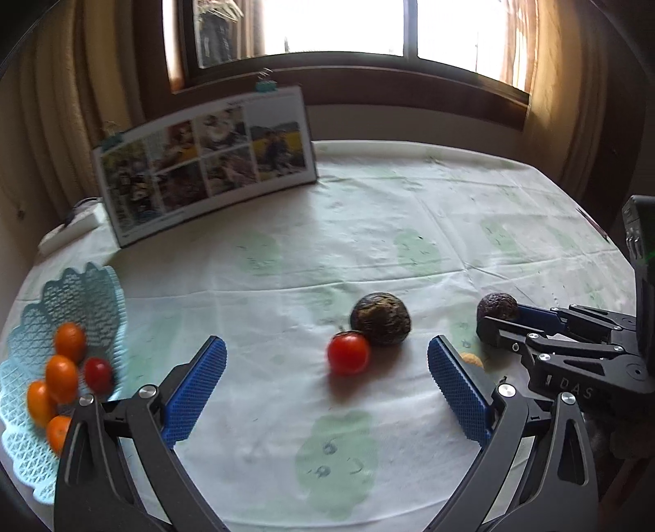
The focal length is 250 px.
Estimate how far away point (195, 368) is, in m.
0.081
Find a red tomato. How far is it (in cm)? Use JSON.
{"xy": [348, 351], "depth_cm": 14.1}
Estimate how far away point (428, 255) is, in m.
0.226
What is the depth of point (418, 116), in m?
0.608
